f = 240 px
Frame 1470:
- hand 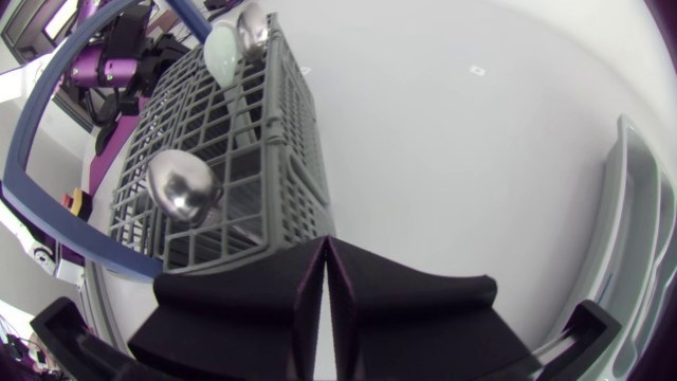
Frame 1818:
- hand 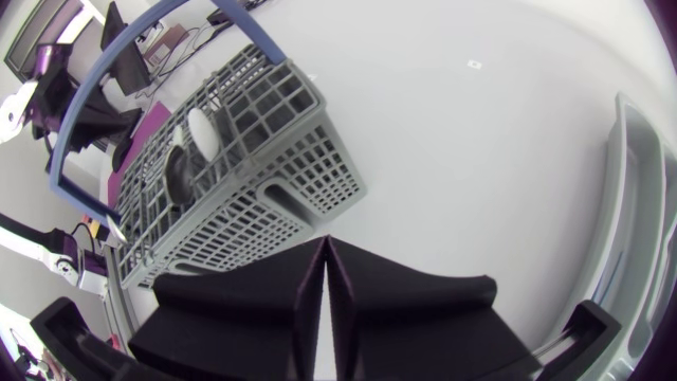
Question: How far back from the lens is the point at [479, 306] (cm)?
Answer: Maybe 3.8cm.

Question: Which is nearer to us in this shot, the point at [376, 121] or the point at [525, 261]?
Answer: Going with the point at [525, 261].

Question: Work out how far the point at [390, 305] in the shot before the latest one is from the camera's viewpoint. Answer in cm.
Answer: Around 3.9cm.

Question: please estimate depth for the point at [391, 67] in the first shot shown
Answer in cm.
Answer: Somewhere near 27.3cm.

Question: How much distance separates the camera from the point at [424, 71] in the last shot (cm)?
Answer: Around 26.5cm.

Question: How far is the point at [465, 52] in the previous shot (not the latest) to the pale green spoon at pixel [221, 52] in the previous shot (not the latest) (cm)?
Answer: 29.6cm

